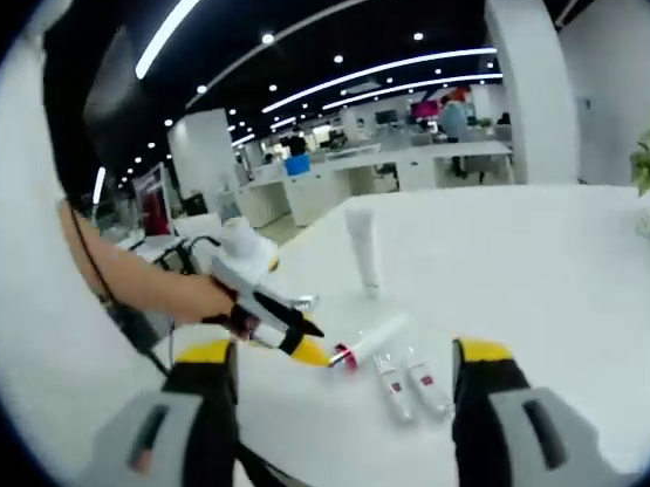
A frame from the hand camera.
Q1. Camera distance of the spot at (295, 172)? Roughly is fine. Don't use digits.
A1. Three hundred twenty-one centimetres

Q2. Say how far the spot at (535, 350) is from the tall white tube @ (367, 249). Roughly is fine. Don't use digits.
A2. Thirty-four centimetres

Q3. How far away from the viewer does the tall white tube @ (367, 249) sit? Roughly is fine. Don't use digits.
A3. Forty-four centimetres

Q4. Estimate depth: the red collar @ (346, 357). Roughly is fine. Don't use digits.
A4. Thirty-three centimetres

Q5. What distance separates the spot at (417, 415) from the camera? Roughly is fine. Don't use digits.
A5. Twenty-two centimetres

